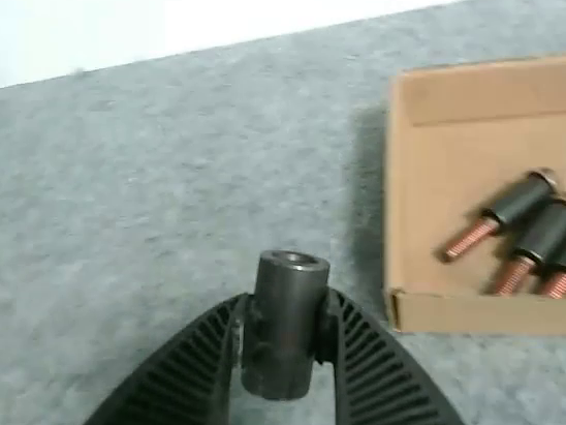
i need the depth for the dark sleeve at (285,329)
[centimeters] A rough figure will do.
Around 12 centimeters.
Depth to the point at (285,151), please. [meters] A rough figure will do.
Estimated at 0.32 meters.
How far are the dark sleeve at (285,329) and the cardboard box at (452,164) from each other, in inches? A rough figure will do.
Looks like 8 inches.
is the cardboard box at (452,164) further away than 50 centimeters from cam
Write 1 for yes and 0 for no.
0
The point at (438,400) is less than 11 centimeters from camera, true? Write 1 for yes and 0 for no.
1
